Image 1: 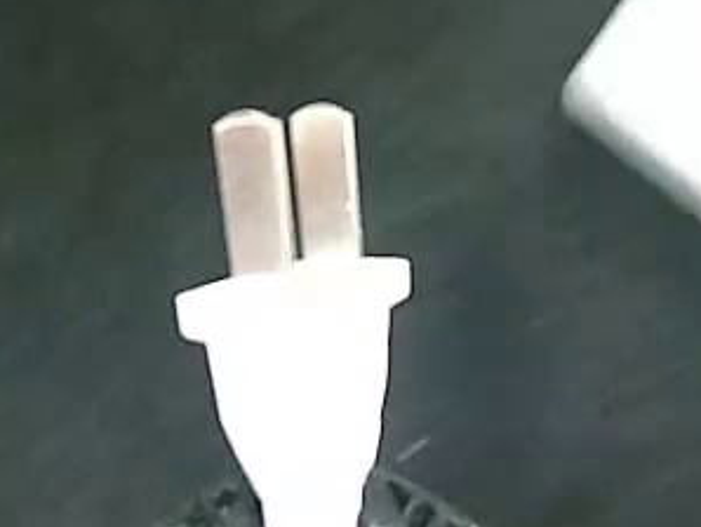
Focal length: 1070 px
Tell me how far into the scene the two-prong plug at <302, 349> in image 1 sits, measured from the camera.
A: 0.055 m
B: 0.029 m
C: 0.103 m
C
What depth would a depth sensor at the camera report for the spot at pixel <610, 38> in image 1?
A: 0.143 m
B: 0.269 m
A
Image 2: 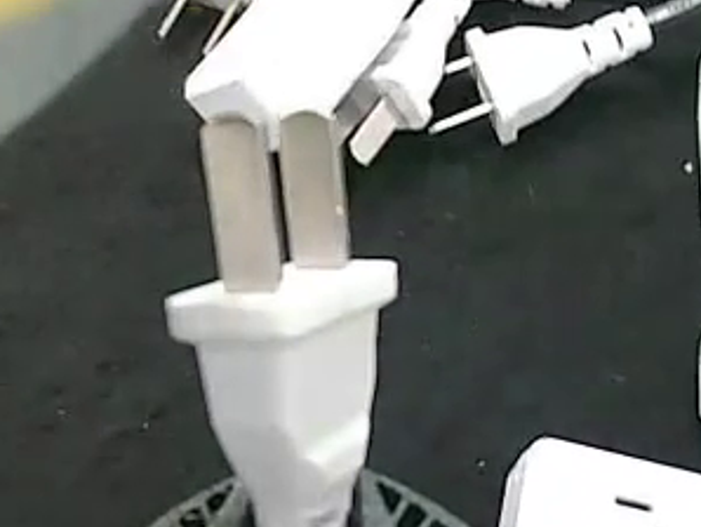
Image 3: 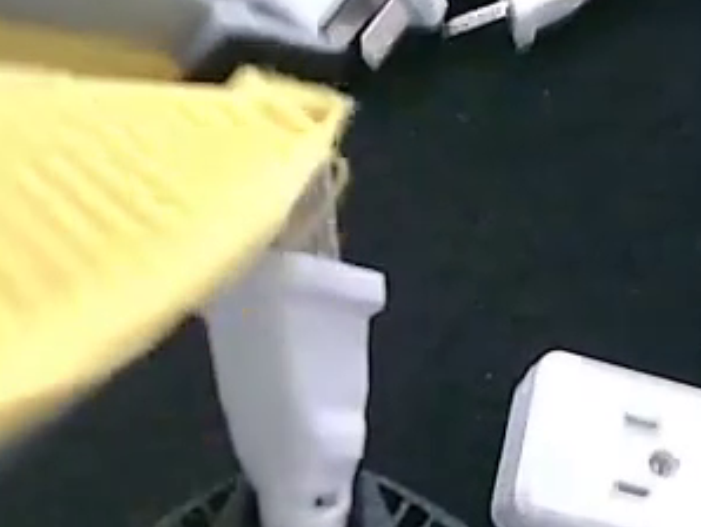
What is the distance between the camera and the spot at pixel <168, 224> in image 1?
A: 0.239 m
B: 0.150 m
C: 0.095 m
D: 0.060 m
B
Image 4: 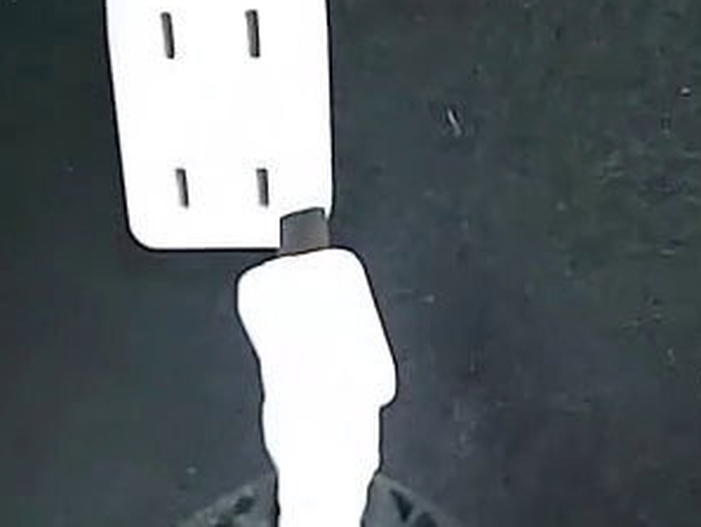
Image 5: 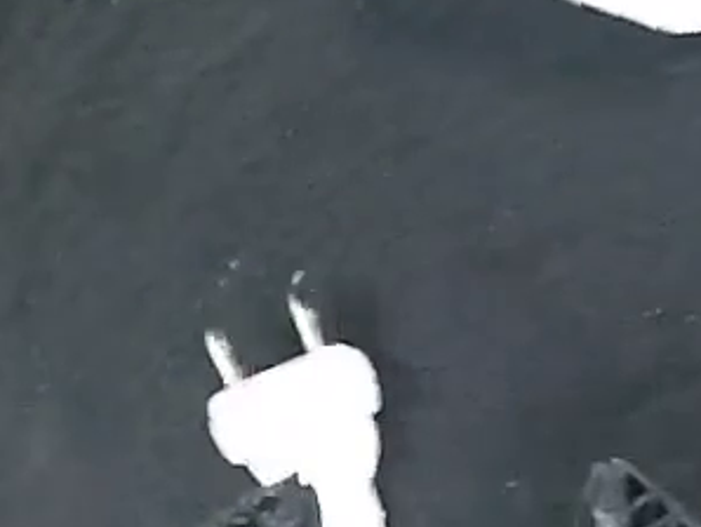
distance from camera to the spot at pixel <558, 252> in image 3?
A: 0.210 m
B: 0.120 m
A
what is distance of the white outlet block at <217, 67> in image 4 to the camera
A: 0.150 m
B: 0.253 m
A
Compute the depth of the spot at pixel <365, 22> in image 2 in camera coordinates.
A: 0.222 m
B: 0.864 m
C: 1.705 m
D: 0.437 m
A
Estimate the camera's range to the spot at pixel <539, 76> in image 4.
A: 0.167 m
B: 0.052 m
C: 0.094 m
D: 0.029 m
A
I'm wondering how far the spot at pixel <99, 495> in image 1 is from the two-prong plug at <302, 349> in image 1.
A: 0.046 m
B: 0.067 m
B
